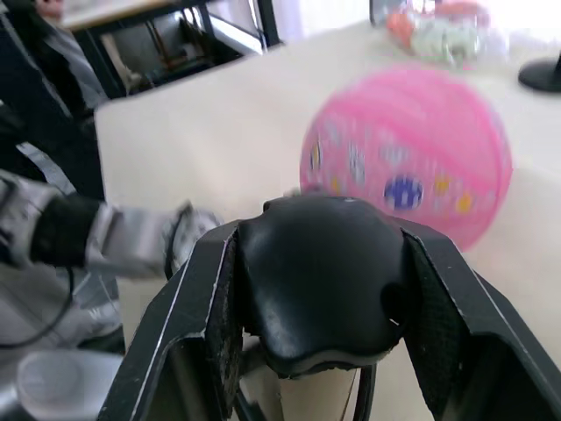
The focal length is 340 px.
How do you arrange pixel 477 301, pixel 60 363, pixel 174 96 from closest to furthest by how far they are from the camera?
1. pixel 477 301
2. pixel 60 363
3. pixel 174 96

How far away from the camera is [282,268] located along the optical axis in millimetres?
71

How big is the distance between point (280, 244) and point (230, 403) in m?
0.034

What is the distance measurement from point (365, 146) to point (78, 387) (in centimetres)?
41.6

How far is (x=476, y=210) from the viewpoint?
24.8cm

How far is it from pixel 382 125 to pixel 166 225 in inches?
7.62

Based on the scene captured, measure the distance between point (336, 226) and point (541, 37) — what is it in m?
0.726

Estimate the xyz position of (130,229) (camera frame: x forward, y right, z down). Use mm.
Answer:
(289, -129, 18)

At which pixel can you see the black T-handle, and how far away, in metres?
(319,280), 0.069 metres

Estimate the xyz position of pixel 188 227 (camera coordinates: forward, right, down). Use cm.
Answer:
(28.4, -7.8, 1.6)

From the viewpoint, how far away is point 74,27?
3.953 feet

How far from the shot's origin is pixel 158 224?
295mm

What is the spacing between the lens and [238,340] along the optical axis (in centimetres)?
7.6

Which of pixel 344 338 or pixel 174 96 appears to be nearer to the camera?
pixel 344 338

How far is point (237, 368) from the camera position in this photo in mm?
74

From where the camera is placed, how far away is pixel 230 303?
0.236ft

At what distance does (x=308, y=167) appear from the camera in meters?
0.285

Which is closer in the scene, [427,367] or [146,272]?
[427,367]
